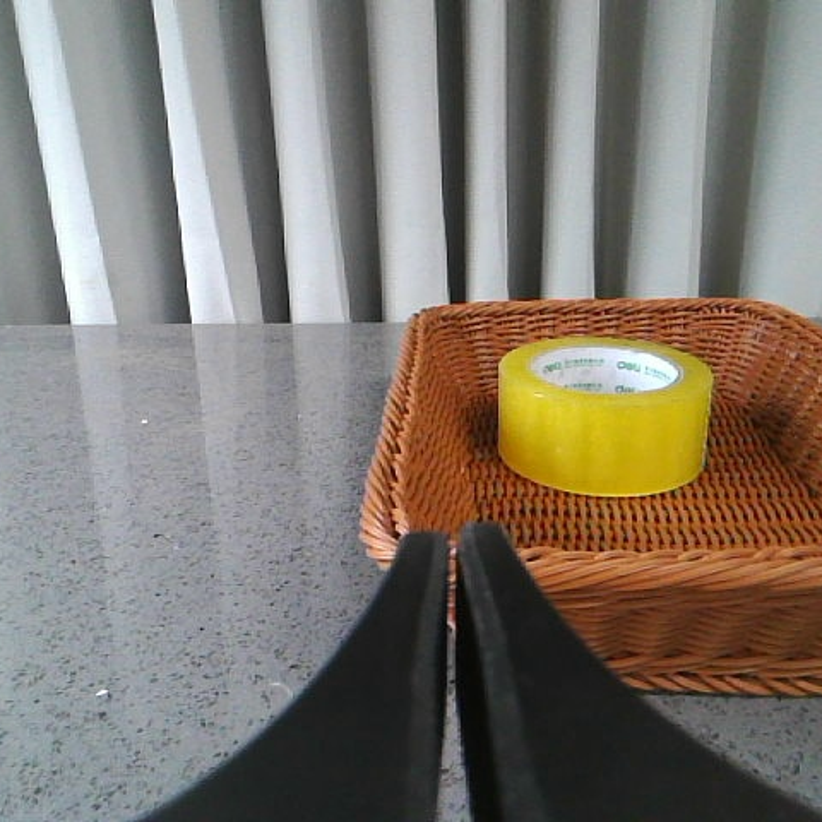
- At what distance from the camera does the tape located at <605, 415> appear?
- 39.7 centimeters
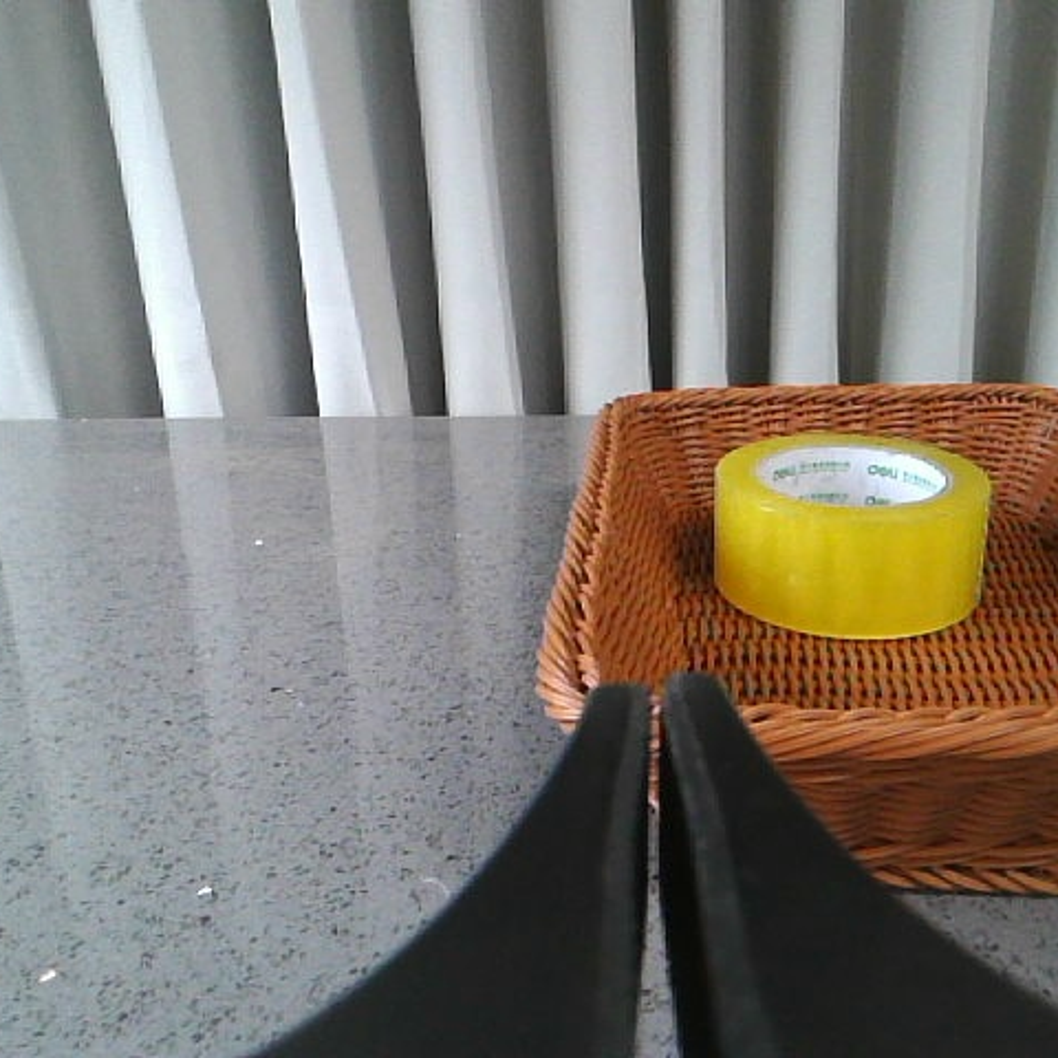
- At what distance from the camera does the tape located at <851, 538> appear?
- 39.8 centimeters
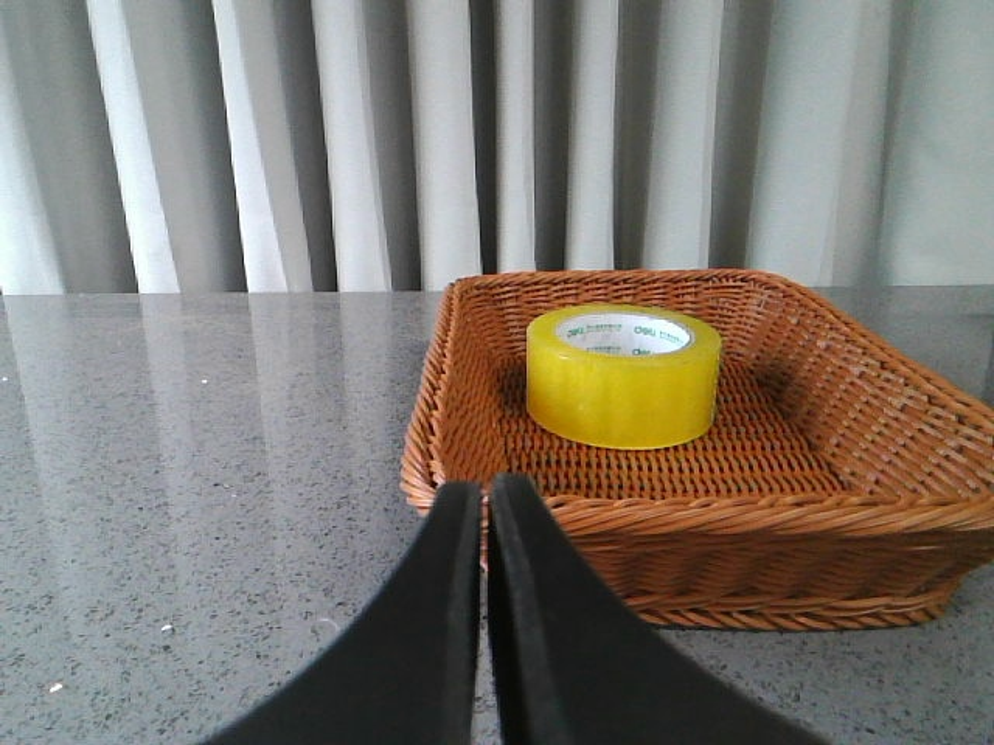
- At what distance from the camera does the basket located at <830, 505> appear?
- 25.7 centimeters
